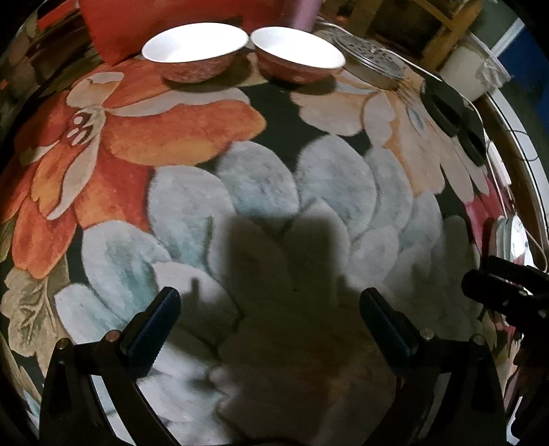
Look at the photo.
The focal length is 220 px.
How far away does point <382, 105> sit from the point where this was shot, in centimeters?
Around 25 centimeters.
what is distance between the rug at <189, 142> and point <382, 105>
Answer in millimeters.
It's about 264 millimeters.
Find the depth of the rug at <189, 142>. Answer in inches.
About 7 inches from the camera.
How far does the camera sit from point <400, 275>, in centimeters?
The camera is 17 centimeters from point <400, 275>.
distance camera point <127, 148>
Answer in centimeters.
Depth: 16 centimeters.
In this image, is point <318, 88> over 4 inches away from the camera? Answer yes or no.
yes
